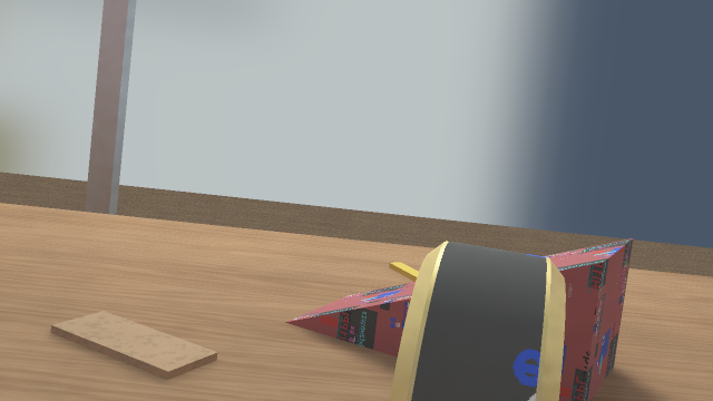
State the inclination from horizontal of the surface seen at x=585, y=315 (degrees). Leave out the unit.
90

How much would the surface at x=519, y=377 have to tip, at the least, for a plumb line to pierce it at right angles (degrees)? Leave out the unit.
52

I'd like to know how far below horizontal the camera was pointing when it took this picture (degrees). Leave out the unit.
10

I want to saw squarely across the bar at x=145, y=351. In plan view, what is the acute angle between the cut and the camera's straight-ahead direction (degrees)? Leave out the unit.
31

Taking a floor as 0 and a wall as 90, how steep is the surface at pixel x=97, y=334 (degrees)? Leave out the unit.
0

